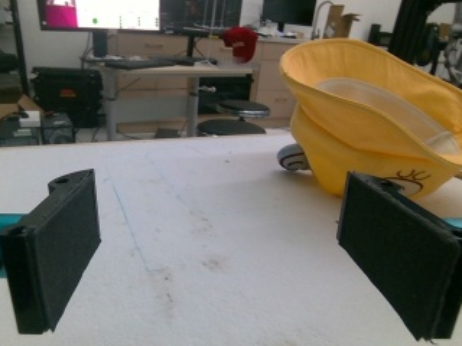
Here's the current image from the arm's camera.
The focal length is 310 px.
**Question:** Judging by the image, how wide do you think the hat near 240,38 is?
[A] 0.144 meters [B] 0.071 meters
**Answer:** [A] 0.144 meters

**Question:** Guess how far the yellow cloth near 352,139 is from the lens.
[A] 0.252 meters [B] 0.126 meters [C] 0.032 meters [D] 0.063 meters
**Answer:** [A] 0.252 meters

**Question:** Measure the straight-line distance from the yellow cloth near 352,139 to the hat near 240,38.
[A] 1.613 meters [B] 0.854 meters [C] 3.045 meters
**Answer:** [A] 1.613 meters

